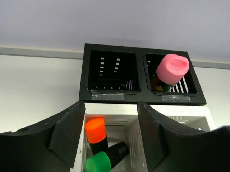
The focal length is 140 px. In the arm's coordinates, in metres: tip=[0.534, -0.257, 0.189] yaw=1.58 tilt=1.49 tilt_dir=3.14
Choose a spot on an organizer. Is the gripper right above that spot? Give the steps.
Organizer: pixel (107, 96)
Where the gripper would land: (107, 115)
Offset right in the image ≈ -0.001 m
Offset up in the image ≈ 0.027 m
Image right, in the arm's axes = (cos(yaw), sin(yaw)) = (cos(1.58), sin(1.58)) = (-0.009, 1.000)
Image up, in the arm's axes = (-sin(yaw), cos(yaw)) = (-1.000, -0.009)
Move = offset right × image right + offset up × image up = -0.001 × (-0.009, 1.000) + 0.027 × (-1.000, -0.009) = (-0.027, -0.001) m
Target = tip + move = (0.534, -0.257) + (-0.027, -0.001) = (0.507, -0.258) m
Length of the move = √((-0.027)² + (-0.001)²) = 0.027 m
Lined up (within 0.02 m)? 0.027 ≥ 0.02, so no
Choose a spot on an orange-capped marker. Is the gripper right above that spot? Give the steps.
Orange-capped marker: pixel (95, 130)
Where the gripper would land: (107, 115)
Offset right in the image ≈ -0.013 m
Offset up in the image ≈ -0.016 m
Image right, in the arm's axes = (cos(yaw), sin(yaw)) = (cos(1.58), sin(1.58)) = (-0.009, 1.000)
Image up, in the arm's axes = (-sin(yaw), cos(yaw)) = (-1.000, -0.009)
Move = offset right × image right + offset up × image up = -0.013 × (-0.009, 1.000) + (-0.016) × (-1.000, -0.009) = (0.016, -0.013) m
Target = tip + move = (0.534, -0.257) + (0.016, -0.013) = (0.550, -0.270) m
Length of the move = √(0.016² + (-0.013)²) = 0.021 m
Lined up (within 0.02 m)? 0.021 ≥ 0.02, so no
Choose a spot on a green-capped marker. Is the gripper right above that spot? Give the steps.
Green-capped marker: pixel (98, 162)
Where the gripper would land: (107, 115)
Offset right in the image ≈ -0.006 m
Offset up in the image ≈ -0.050 m
Image right, in the arm's axes = (cos(yaw), sin(yaw)) = (cos(1.58), sin(1.58)) = (-0.009, 1.000)
Image up, in the arm's axes = (-sin(yaw), cos(yaw)) = (-1.000, -0.009)
Move = offset right × image right + offset up × image up = -0.006 × (-0.009, 1.000) + (-0.050) × (-1.000, -0.009) = (0.050, -0.006) m
Target = tip + move = (0.534, -0.257) + (0.050, -0.006) = (0.584, -0.263) m
Length of the move = √(0.050² + (-0.006)²) = 0.050 m
Lined up (within 0.02 m)? 0.050 ≥ 0.02, so no
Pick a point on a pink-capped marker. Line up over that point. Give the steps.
Pink-capped marker: pixel (172, 68)
Where the gripper would land: (107, 115)
Offset right in the image ≈ 0.093 m
Offset up in the image ≈ 0.070 m
Image right, in the arm's axes = (cos(yaw), sin(yaw)) = (cos(1.58), sin(1.58)) = (-0.009, 1.000)
Image up, in the arm's axes = (-sin(yaw), cos(yaw)) = (-1.000, -0.009)
Move = offset right × image right + offset up × image up = 0.093 × (-0.009, 1.000) + 0.070 × (-1.000, -0.009) = (-0.071, 0.092) m
Target = tip + move = (0.534, -0.257) + (-0.071, 0.092) = (0.463, -0.165) m
Length of the move = √((-0.071)² + 0.092²) = 0.116 m
Lined up before the move (within 0.02 m)? 0.116 ≥ 0.02, so no
